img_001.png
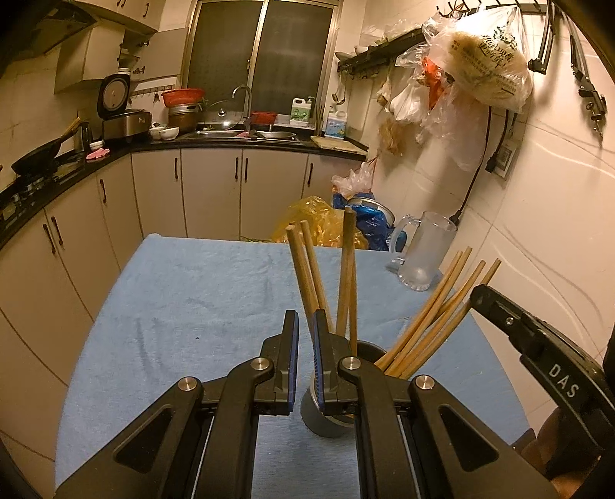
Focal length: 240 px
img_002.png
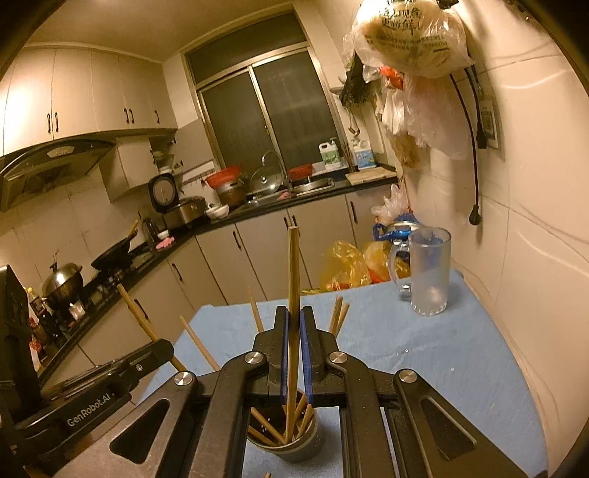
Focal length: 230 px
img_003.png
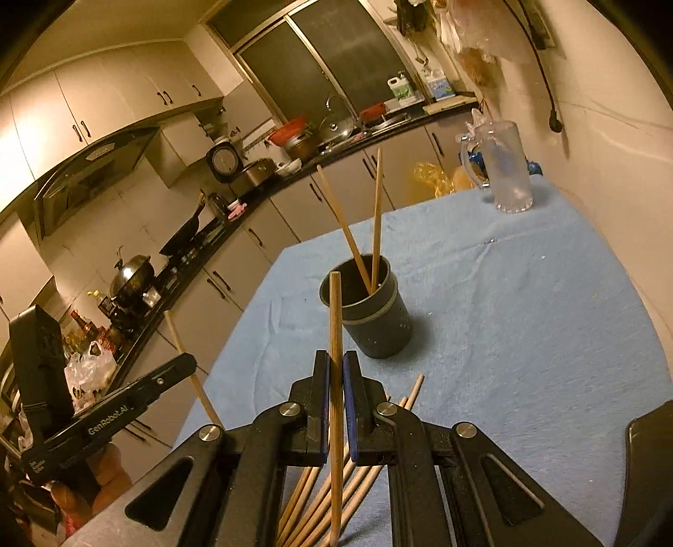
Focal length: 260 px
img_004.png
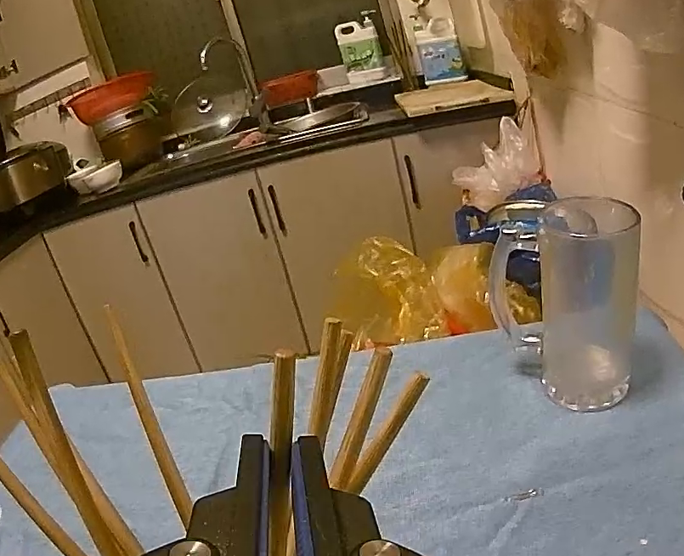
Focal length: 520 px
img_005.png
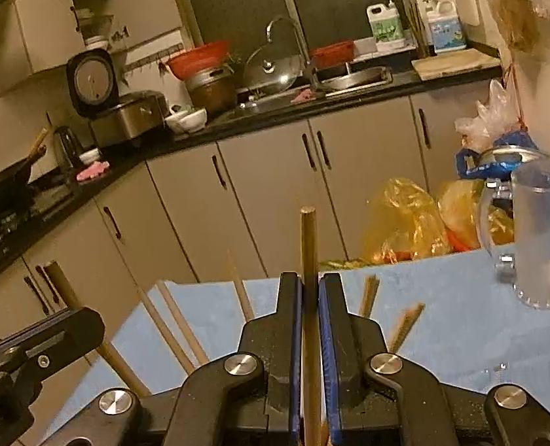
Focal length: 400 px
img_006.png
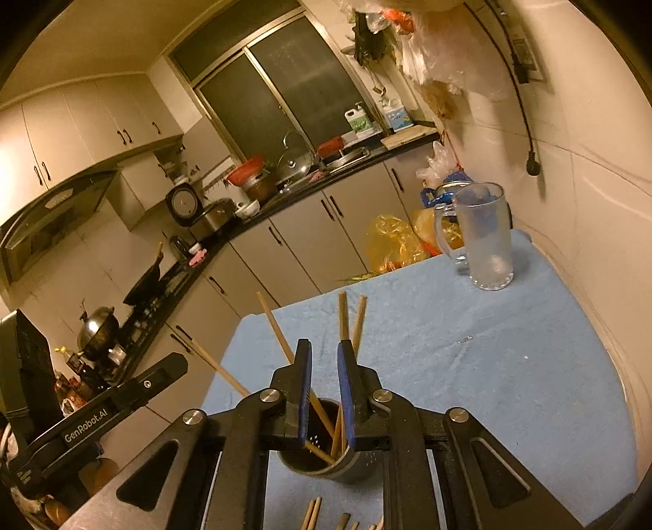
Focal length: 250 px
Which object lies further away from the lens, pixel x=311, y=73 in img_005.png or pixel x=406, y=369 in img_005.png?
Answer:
Pixel x=311, y=73 in img_005.png.
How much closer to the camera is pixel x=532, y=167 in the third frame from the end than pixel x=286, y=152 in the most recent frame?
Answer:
0.668m.
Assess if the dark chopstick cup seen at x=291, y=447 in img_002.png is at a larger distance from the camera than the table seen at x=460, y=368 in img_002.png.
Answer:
No.
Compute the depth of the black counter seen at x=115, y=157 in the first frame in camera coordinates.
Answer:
~0.882m.
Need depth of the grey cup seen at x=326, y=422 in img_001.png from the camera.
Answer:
~0.182m.
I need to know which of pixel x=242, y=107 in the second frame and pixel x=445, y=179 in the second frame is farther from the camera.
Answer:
Pixel x=242, y=107 in the second frame.
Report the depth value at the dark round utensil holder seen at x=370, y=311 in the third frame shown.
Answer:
~0.252m.
